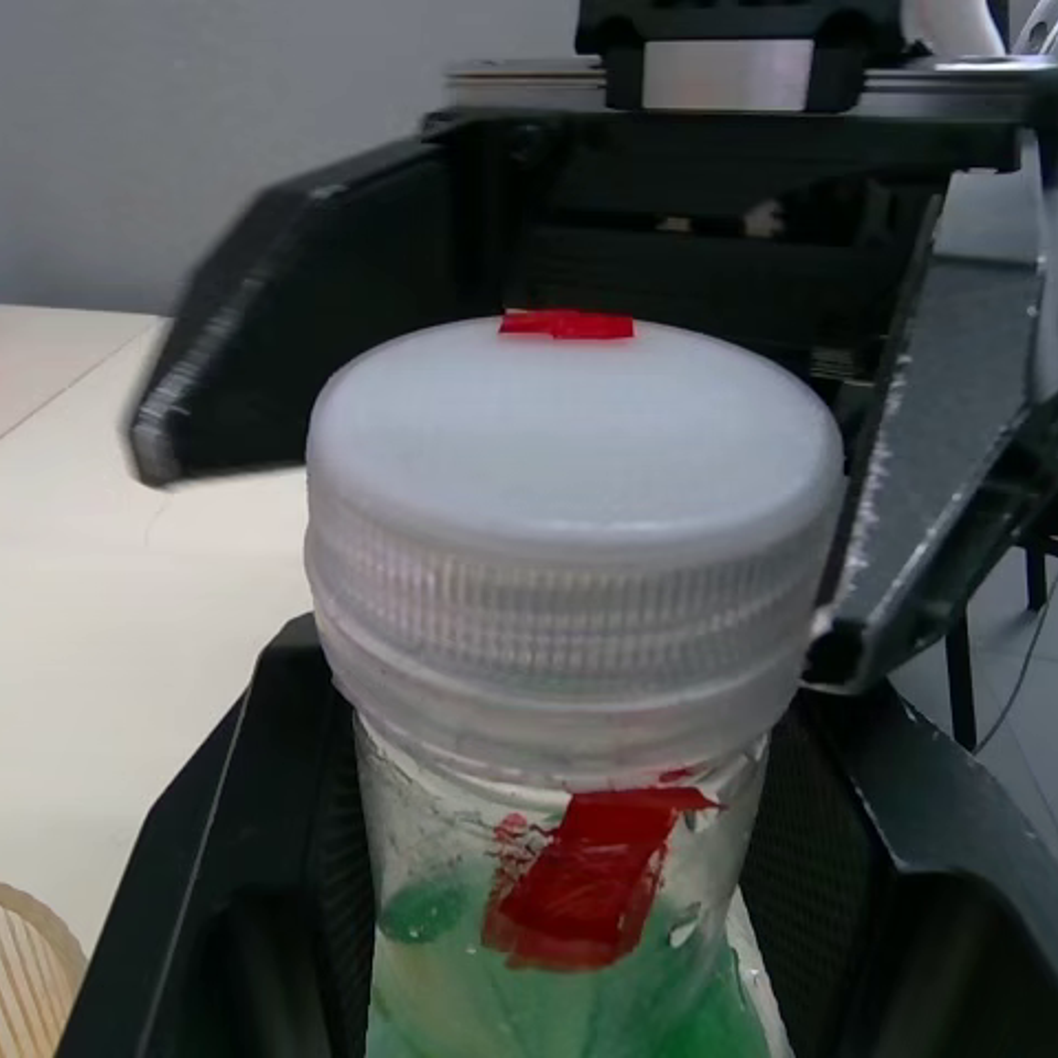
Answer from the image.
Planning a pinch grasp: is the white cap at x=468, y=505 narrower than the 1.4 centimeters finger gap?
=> No.
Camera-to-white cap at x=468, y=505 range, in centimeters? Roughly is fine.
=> 5
